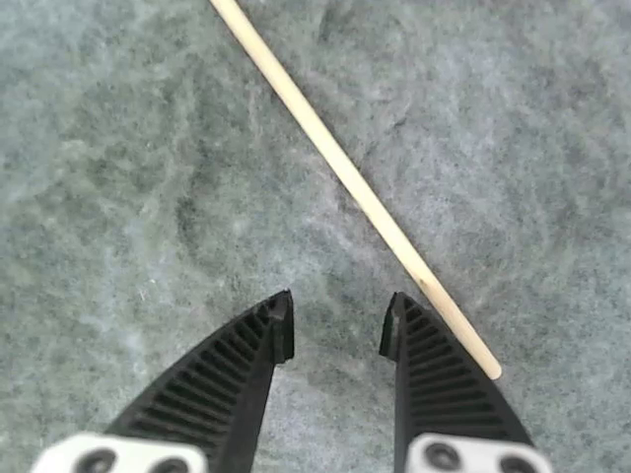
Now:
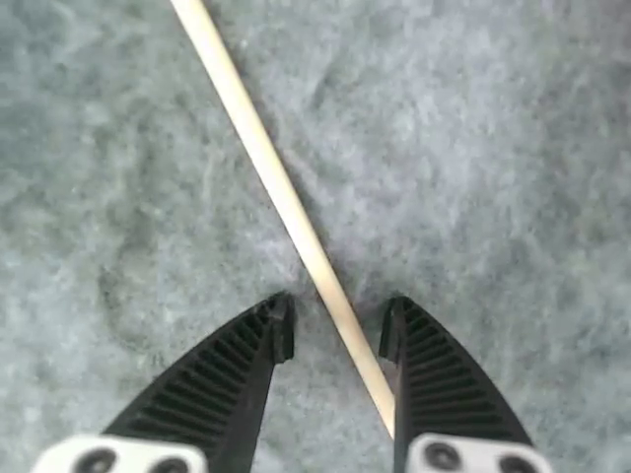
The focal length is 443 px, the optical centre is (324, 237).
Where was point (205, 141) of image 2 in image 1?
[245, 82]
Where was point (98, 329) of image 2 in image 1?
[181, 260]
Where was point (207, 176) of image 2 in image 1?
[251, 110]
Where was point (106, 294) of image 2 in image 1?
[184, 225]
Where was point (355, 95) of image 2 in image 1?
[351, 24]
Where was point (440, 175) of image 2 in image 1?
[432, 72]
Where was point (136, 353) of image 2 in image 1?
[216, 277]
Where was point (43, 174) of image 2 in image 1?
[125, 132]
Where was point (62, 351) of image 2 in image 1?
[152, 287]
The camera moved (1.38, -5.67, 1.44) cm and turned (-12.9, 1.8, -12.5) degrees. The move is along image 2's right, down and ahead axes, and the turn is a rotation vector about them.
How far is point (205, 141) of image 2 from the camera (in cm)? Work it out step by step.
Same point in image 1: (245, 82)
Lens distortion: small
With the camera's turn undone = (245, 82) rotated by (12.9, -1.8, 12.5) degrees = (272, -60)
Parallax in y = -60 - 141 = -201 px
Pixels from centre = -60 - 237 = -297 px
Depth = (focal length * move down - pixels from centre * move ahead) / parallax = (443 * (-5.67) - (-297) * 1.44) / (-201) = (-2511.81 - (-427.68)) / (-201) = -2084.13 / (-201) = 10.4 cm
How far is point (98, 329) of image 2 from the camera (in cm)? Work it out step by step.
Same point in image 1: (181, 260)
Lens distortion: small
With the camera's turn undone = (181, 260) rotated by (12.9, -1.8, 12.5) degrees = (172, 126)
Parallax in y = 126 - 329 = -203 px
Pixels from centre = 126 - 237 = -111 px
Depth = (focal length * move down - pixels from centre * move ahead) / parallax = (443 * (-5.67) - (-111) * 1.44) / (-203) = (-2511.81 - (-159.84)) / (-203) = -2351.97 / (-203) = 11.6 cm
